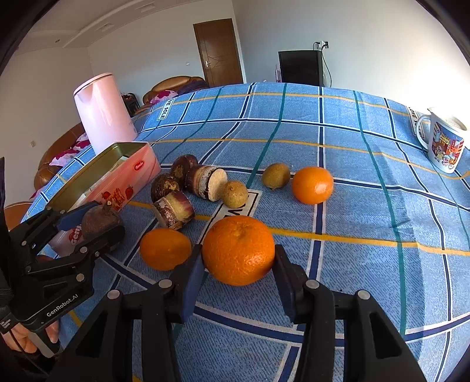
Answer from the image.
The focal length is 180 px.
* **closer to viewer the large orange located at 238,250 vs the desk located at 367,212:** The large orange
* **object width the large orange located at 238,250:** 4.3cm
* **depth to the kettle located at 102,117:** 30.9cm
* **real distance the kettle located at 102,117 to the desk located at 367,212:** 52.4cm
